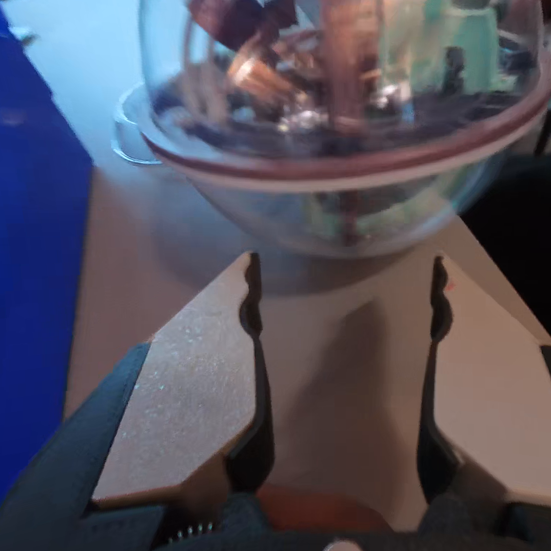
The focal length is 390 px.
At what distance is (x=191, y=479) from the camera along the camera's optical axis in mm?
66

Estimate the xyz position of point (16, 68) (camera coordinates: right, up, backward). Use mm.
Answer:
(-142, 117, -263)

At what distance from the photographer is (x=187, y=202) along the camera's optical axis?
0.926 ft

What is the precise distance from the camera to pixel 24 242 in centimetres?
22.1

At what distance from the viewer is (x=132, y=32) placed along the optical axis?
1.569ft

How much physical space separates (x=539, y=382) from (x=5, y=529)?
3.70 inches

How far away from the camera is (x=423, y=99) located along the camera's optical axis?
0.110 m

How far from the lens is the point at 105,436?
0.076 m

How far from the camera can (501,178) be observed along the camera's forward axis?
0.400 meters

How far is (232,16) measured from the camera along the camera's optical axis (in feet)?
0.407

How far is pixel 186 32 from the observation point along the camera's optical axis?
0.134 metres

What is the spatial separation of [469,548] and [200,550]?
0.035 meters

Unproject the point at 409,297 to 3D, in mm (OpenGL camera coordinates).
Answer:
(70, -11, -191)

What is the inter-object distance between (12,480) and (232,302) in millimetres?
128

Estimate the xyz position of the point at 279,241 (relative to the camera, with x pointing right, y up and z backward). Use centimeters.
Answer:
(0.3, 1.3, -16.0)
